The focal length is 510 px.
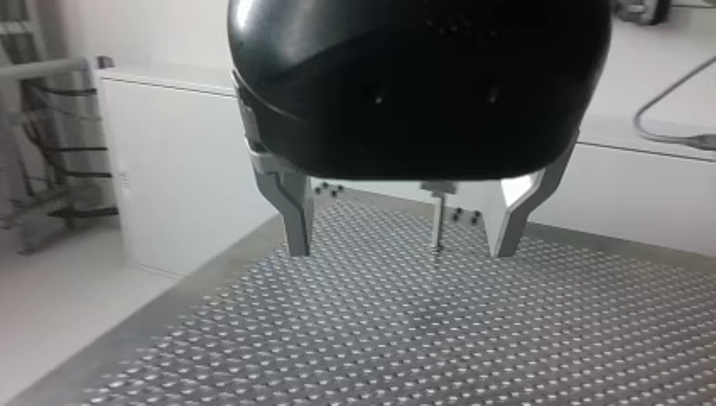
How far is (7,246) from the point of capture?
210.6cm

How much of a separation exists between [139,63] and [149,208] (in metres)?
0.499

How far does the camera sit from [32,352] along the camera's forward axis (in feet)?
5.068

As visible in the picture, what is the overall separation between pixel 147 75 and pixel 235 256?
1159 millimetres

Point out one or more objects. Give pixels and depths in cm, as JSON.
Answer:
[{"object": "post", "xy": [436, 220], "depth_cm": 69.4}]

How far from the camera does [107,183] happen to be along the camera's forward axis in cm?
212.5

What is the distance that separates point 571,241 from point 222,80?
1.169 metres

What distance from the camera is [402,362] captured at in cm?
49.2

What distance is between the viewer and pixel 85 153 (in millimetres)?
2061

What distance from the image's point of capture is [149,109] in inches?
62.95

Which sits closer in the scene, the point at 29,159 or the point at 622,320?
the point at 622,320

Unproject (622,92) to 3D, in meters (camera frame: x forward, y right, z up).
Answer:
(1.344, 0.674, 0.330)

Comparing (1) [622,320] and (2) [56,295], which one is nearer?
(1) [622,320]

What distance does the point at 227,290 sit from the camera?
0.589 m

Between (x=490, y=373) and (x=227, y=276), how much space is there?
321mm

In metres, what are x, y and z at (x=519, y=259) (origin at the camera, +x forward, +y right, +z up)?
(0.694, 0.210, -0.055)

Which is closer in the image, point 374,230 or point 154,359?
point 154,359

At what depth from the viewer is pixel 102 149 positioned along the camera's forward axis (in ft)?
6.609
